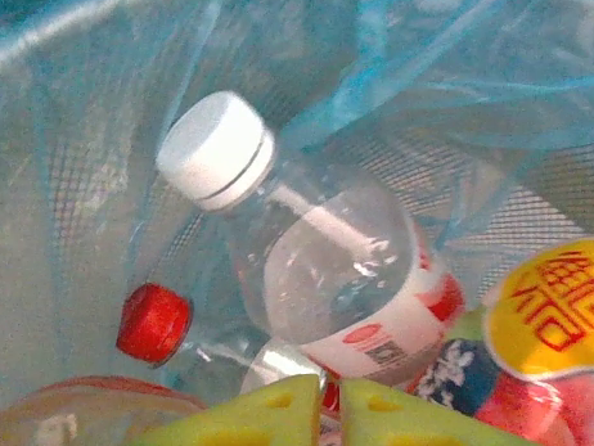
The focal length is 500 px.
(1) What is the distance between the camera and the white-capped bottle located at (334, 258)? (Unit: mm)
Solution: About 160mm.
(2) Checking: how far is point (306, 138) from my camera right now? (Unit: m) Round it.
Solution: Approximately 0.16m.
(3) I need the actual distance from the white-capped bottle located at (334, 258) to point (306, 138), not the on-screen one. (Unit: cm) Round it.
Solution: My estimate is 4cm.
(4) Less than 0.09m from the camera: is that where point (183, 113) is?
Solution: no
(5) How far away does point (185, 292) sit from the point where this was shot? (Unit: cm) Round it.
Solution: About 20cm from the camera.
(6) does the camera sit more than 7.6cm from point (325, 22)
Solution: yes
